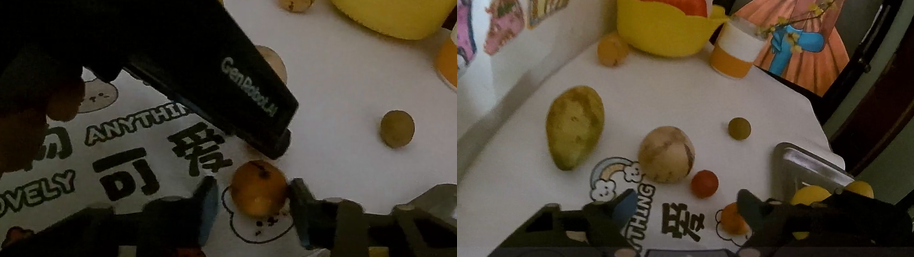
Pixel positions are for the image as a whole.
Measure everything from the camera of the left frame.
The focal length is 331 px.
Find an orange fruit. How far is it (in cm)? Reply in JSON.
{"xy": [259, 188], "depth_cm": 14.7}
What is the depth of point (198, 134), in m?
0.202
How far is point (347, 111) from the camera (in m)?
0.253
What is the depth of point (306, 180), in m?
0.193
